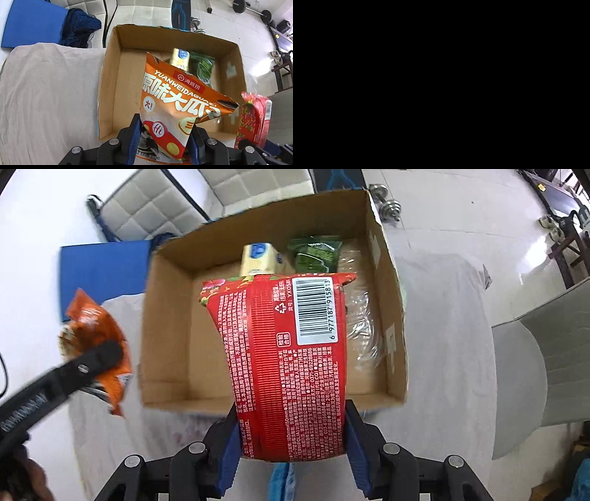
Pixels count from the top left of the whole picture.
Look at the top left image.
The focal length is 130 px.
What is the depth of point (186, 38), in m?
0.304
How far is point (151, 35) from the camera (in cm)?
30.1
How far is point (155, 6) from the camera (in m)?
0.805
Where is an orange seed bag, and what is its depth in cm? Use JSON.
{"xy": [178, 99], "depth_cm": 8.9}
